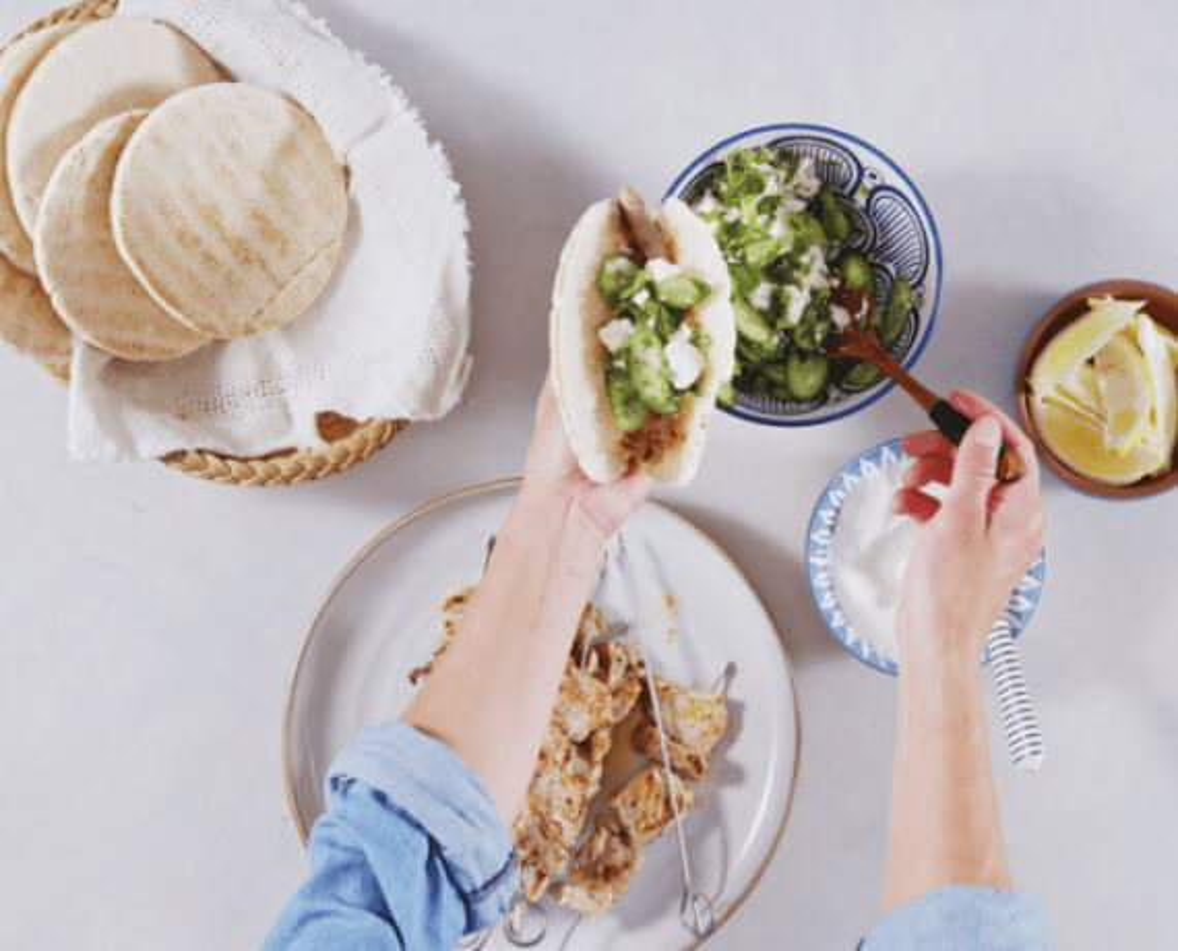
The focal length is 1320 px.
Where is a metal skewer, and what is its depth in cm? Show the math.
Pixel: (689, 900)
Endpoints: (618, 536), (701, 937)
Size in the image = sqrt((701 - 618)^2 + (937 - 536)^2) = 409 px
Physical size: about 24.7 cm
Distance from the camera = focal length * physical size / size in the image = 1320 * 24.7 / 409 = 79.7 cm
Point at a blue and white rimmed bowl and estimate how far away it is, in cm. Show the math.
Pixel: (873, 238)
Endpoints: (825, 127), (873, 402)
Size in the image = sqrt((873 - 825)^2 + (402 - 127)^2) = 279 px
Physical size: about 15.0 cm
Distance from the camera = focal length * physical size / size in the image = 1320 * 15.0 / 279 = 71.0 cm
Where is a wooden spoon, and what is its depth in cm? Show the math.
Pixel: (926, 400)
Endpoints: (844, 331), (1019, 476)
Size in the image = sqrt((1019 - 844)^2 + (476 - 331)^2) = 227 px
Physical size: about 12.1 cm
Distance from the camera = focal length * physical size / size in the image = 1320 * 12.1 / 227 = 70.4 cm
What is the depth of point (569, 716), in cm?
77.6
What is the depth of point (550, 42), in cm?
79.5
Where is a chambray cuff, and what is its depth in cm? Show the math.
Pixel: (437, 809)
Endpoints: (366, 730), (509, 898)
Size in the image = sqrt((509 - 366)^2 + (898 - 730)^2) = 221 px
Physical size: about 11.0 cm
Distance from the camera = focal length * physical size / size in the image = 1320 * 11.0 / 221 = 65.7 cm
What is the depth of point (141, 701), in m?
0.84
